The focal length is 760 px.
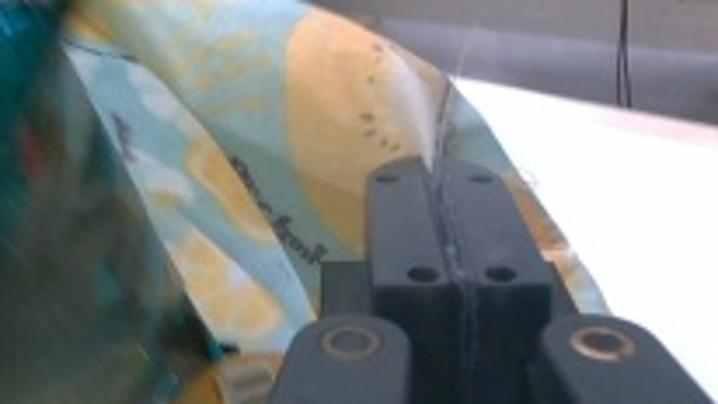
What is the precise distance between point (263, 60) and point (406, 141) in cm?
3.4

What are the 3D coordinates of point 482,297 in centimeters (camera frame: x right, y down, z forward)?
(1.4, 1.0, 8.4)

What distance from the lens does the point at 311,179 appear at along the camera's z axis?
0.15 m

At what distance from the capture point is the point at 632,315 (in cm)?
33.1

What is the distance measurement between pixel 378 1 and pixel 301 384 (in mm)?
1790

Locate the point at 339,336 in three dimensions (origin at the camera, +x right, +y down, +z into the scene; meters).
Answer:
(-0.002, 0.013, 0.075)

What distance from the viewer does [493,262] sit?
8.9 cm

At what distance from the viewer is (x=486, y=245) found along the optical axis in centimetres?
9.3

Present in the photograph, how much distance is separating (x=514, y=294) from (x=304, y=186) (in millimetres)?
74

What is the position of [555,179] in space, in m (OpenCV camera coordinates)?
(0.110, -0.013, 0.421)

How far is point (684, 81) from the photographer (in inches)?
59.74

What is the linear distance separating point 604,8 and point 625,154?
118.3 cm

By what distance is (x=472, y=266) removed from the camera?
88 mm

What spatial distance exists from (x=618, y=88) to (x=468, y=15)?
363 millimetres

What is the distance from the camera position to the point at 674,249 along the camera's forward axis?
362mm

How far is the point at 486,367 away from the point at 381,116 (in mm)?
74

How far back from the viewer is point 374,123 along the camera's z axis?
148 millimetres

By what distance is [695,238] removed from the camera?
0.37 m
